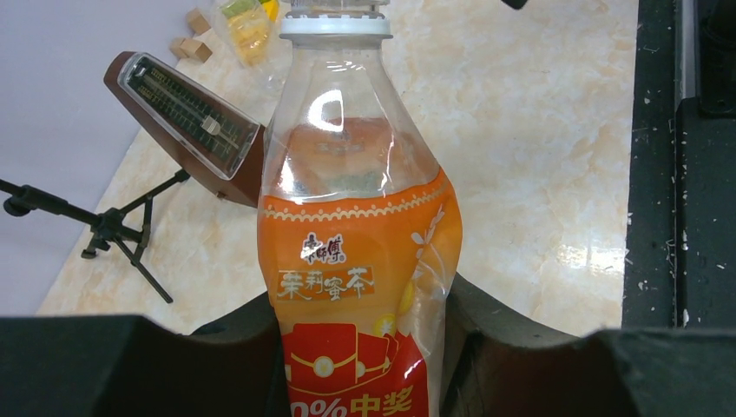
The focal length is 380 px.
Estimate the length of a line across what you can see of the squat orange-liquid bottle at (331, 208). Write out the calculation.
True size ≈ 5.3 cm
Opposite edges: (259, 208), (458, 208)
Apparent size = 458 - 259 = 199 px
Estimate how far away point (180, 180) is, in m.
0.53
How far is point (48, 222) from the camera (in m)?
0.53
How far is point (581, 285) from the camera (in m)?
0.32
